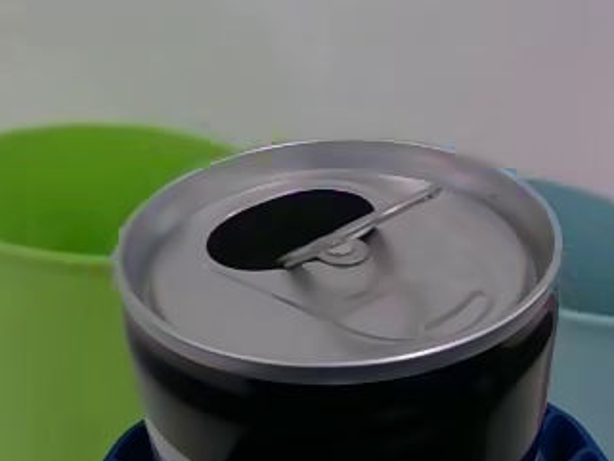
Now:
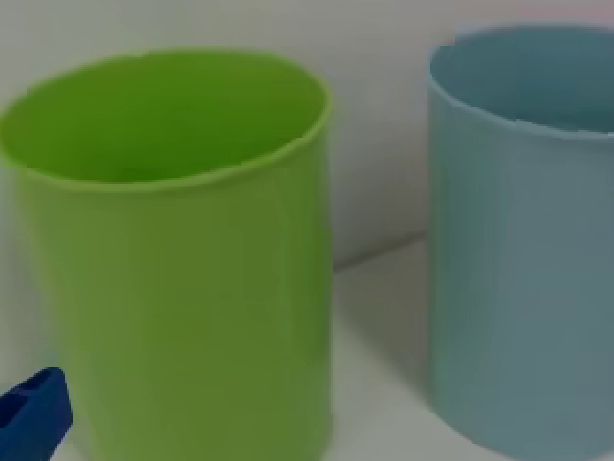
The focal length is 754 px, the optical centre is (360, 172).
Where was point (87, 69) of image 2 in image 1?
[51, 134]
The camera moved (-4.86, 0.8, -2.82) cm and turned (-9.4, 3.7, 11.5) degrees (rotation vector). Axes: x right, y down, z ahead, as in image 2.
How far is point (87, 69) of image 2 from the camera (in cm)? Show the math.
Same point in image 1: (51, 134)
Lens distortion: small
With the camera's turn undone = (51, 134) rotated by (9.4, -3.7, -11.5) degrees = (-27, 77)
Parallax in x = -27 - 87 = -114 px
Pixels from centre = -27 - 360 = -387 px
Depth = (focal length · move right - pixels from centre · move ahead) / parallax = (754 · (-4.86) - (-387) · (-2.82)) / (-114) = (-3664.44 - 1091.34) / (-114) = -4755.78 / (-114) = 41.7 cm
